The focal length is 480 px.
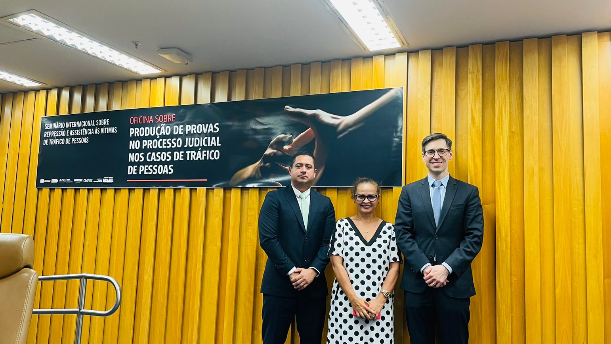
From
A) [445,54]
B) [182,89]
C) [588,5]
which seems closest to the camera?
[588,5]

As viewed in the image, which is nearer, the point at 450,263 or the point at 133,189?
the point at 450,263

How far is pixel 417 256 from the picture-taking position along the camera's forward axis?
11.7 ft

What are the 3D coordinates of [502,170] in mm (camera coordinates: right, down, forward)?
(1643, -13, 3969)

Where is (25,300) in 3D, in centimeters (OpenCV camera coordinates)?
(-159, 73, 271)

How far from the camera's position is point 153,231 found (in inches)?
203

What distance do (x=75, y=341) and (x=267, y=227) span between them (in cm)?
161

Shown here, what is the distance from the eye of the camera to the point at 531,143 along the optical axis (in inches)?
155

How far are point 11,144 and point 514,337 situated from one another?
6.17 meters

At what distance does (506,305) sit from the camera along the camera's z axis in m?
3.83

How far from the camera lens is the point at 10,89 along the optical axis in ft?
20.0

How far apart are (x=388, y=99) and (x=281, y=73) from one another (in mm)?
1200

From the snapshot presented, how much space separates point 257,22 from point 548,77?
2468mm

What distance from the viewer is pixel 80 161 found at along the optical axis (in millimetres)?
5634

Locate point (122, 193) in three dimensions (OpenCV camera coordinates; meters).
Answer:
(-2.06, 0.25, 5.36)

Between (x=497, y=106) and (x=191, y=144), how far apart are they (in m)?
3.06

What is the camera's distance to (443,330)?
11.6ft

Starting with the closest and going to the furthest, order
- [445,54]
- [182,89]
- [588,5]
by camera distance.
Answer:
1. [588,5]
2. [445,54]
3. [182,89]

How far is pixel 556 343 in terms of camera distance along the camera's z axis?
369 cm

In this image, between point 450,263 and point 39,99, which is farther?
point 39,99

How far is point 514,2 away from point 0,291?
3.83m

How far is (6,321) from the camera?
103 inches

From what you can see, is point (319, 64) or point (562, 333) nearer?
point (562, 333)
